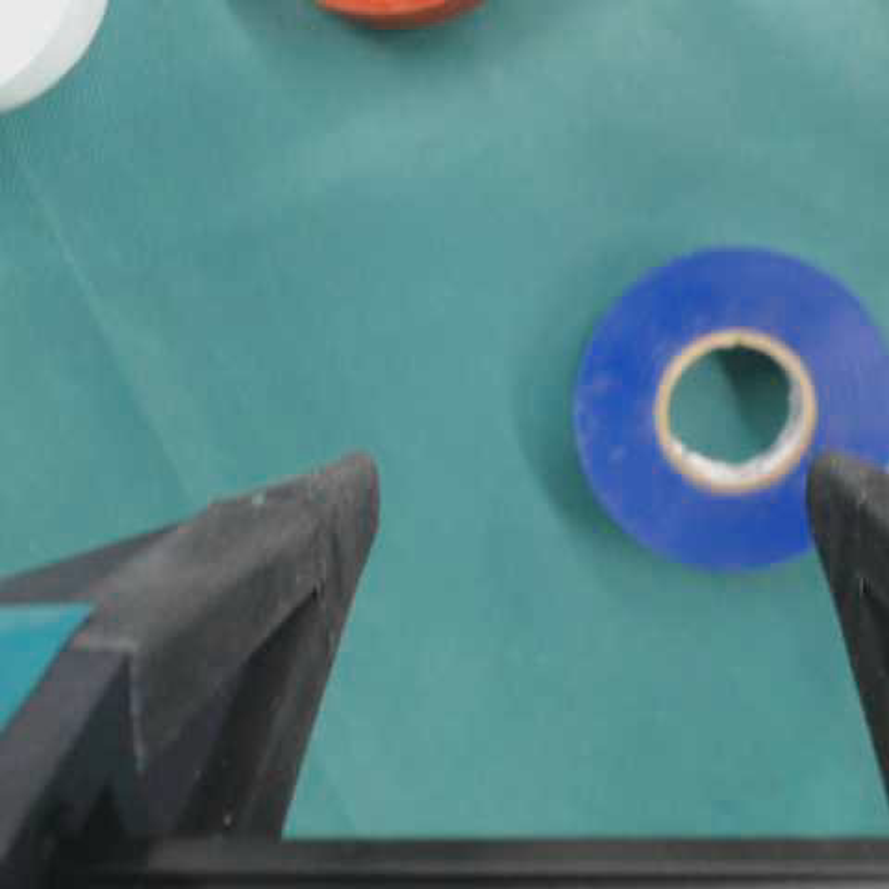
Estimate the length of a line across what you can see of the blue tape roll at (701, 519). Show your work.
Physical span ≈ 7.5 cm
Edges: (621, 525), (839, 286)
Apparent span = √((839 − 621)² + (525 − 286)²) = 323 px
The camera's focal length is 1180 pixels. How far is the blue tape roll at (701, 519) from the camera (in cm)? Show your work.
Distance = focal length × physical span / apparent span = 1180 × 7.5 / 323 = 27.4 cm
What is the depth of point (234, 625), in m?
0.114
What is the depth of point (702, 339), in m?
0.274
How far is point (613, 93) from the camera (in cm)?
28.2
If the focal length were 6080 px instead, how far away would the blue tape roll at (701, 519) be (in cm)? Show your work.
Distance = focal length × physical span / apparent span = 6080 × 7.5 / 323 = 141.2 cm
